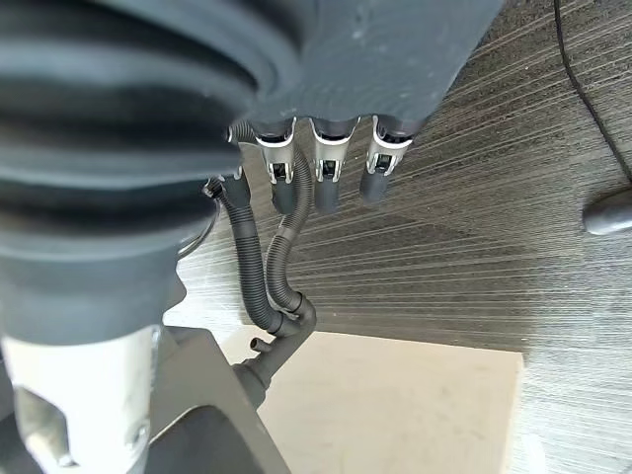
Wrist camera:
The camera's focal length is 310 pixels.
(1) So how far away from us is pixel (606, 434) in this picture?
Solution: approximately 756 millimeters
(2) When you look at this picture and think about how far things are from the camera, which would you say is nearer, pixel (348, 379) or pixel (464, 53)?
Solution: pixel (464, 53)
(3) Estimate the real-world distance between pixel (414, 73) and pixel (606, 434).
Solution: approximately 1103 millimeters
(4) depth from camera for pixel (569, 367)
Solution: approximately 733 millimeters
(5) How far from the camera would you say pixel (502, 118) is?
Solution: approximately 567 millimeters
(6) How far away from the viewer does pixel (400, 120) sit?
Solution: approximately 116 millimeters
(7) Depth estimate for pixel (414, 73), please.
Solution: approximately 84 millimeters
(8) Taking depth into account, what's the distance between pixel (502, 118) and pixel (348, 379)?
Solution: approximately 712 millimeters
